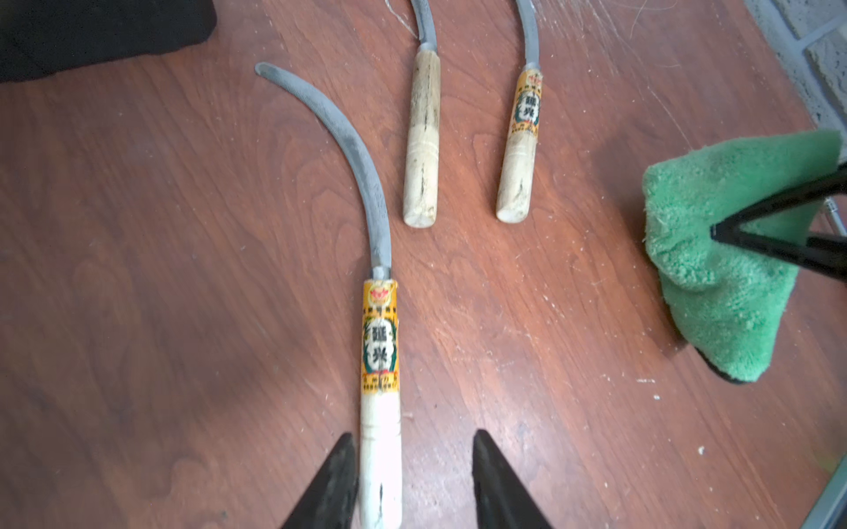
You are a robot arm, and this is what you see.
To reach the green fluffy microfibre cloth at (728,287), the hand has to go right.
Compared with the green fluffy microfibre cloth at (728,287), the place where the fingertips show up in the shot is lower.
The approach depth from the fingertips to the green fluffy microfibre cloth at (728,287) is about 12.2cm.
